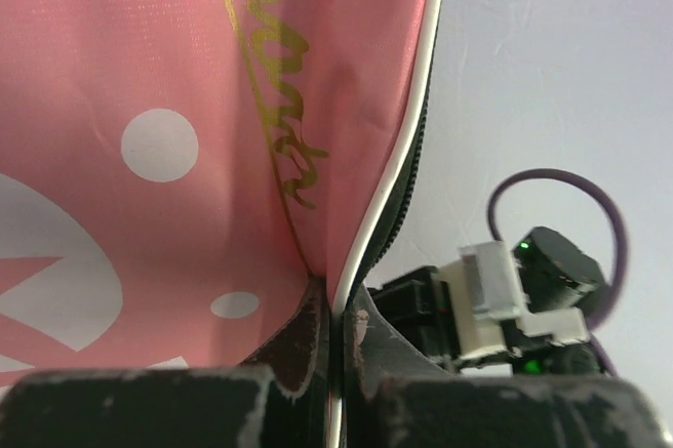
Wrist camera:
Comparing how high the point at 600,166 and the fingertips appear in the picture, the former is higher.
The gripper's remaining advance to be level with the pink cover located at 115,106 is 3.6 cm.
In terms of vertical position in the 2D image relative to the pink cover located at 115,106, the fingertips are further down.
